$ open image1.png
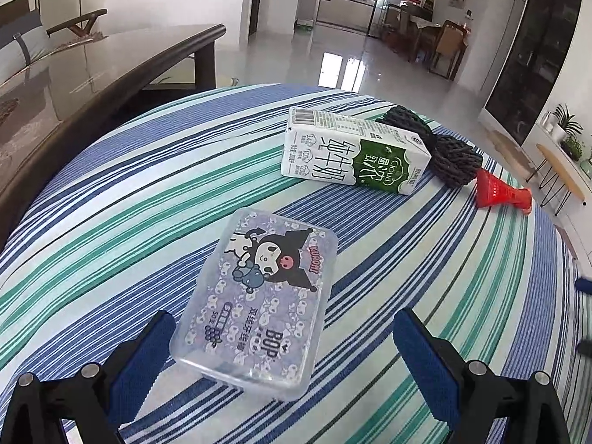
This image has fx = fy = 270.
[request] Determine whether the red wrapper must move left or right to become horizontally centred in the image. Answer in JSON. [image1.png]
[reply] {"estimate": "left"}
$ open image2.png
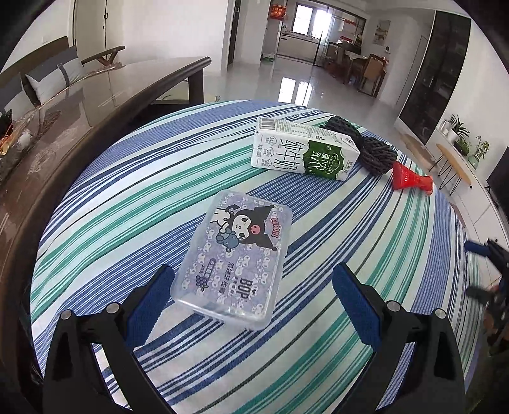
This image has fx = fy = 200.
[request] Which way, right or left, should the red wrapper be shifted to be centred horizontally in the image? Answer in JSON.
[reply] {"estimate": "left"}
